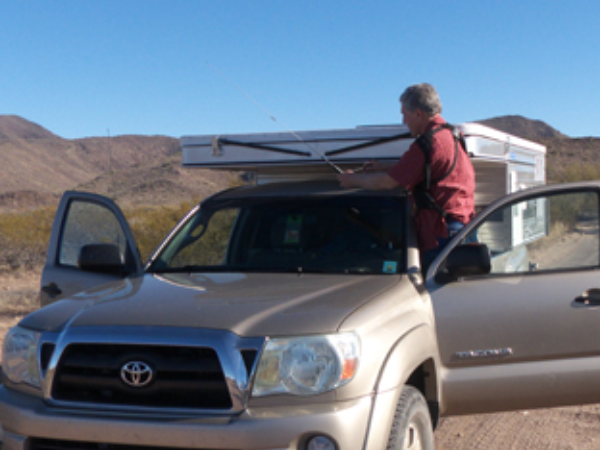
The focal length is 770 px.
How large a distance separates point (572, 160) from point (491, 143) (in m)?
53.9

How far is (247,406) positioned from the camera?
291 centimetres

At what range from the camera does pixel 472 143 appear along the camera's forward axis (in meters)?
4.87

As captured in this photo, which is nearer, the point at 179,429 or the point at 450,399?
the point at 179,429

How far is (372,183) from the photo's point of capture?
438cm

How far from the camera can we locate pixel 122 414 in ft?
9.97

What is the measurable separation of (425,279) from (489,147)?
183cm

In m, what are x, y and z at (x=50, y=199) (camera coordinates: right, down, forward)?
(-21.94, -2.29, 71.61)

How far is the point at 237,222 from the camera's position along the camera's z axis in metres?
5.15

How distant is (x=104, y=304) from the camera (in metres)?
3.45

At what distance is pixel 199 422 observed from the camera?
2.91 metres

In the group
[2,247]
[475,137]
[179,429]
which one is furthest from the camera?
[2,247]

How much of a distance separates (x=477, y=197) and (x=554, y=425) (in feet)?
7.68

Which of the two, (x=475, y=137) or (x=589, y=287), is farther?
(x=475, y=137)

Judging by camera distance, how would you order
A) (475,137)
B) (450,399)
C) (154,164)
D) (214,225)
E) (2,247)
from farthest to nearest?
1. (154,164)
2. (2,247)
3. (214,225)
4. (475,137)
5. (450,399)

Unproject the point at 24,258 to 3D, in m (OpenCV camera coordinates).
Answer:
(-5.94, 0.74, 17.53)

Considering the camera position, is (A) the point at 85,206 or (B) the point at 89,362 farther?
(A) the point at 85,206

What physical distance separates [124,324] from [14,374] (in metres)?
0.65

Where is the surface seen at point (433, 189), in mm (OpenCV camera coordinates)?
(786, -209, 4459)

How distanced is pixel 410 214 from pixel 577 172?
34.0 metres

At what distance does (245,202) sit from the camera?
4745mm

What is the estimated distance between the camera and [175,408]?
2.99 meters

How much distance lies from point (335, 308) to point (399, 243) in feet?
3.79
